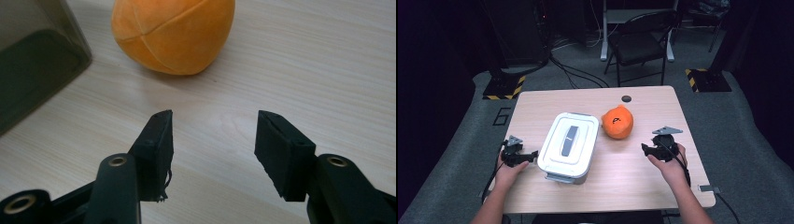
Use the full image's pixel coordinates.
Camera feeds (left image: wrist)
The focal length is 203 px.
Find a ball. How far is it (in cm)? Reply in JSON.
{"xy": [175, 32], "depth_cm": 17.5}
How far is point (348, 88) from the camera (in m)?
0.241
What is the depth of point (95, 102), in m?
0.236
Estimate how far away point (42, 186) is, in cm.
18.9
